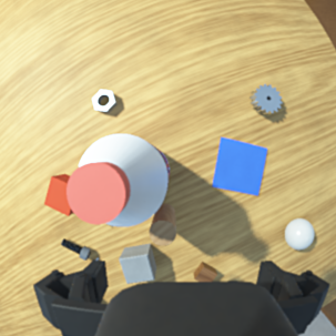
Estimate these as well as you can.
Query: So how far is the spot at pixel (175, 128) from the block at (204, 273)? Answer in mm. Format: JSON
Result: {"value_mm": 189}
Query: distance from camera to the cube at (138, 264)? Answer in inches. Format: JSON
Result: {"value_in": 9.4}
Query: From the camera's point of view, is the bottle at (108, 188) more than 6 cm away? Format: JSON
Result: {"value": true}
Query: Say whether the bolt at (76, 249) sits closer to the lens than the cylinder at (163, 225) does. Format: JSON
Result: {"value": false}
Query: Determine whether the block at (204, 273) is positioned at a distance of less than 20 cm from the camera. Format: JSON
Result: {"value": false}
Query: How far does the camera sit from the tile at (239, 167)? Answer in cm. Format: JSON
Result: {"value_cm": 26.4}
